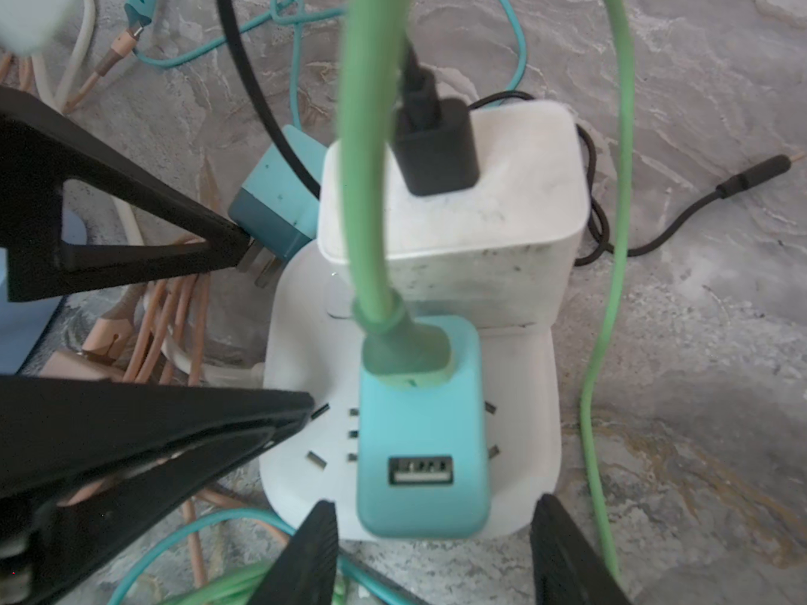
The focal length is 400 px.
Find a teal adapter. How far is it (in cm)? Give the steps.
Position in the image: (423, 455)
Edge pixels: (359, 426), (484, 426)
Apparent size = 484 - 359 = 125 px
True size ≈ 2.4 cm
Distance from the camera = focal length × true size / apparent size = 400 × 2.4 / 125 = 7.7 cm
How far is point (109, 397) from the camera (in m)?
0.08
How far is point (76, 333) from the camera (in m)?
0.20
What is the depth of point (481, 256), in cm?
7.7
